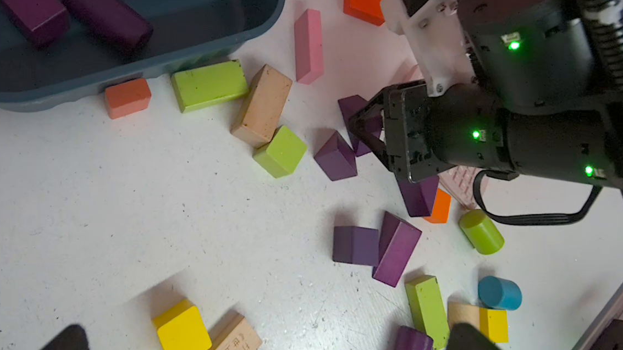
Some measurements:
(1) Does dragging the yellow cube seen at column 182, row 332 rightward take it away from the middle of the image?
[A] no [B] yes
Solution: [A] no
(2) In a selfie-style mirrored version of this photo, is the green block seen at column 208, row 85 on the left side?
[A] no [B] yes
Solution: [A] no
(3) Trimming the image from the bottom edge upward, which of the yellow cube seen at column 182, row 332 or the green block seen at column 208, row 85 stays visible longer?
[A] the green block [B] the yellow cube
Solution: [A] the green block
